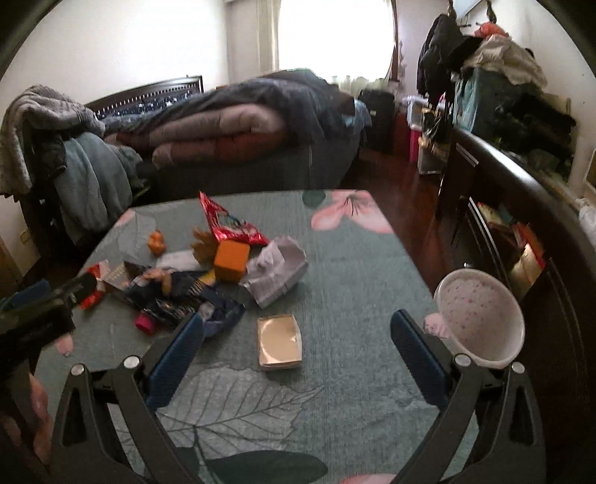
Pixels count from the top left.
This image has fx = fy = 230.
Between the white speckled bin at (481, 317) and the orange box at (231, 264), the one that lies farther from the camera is the white speckled bin.
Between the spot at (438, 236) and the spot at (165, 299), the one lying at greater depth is the spot at (438, 236).
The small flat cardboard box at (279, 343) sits 0.192 meters from the camera.
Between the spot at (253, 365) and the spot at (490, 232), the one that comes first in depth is the spot at (253, 365).
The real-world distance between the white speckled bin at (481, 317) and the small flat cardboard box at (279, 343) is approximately 0.490 meters.
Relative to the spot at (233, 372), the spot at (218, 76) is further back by 2.311 meters.
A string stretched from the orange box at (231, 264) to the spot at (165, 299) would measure 0.086 meters.
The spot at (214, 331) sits 0.210 meters from the camera.
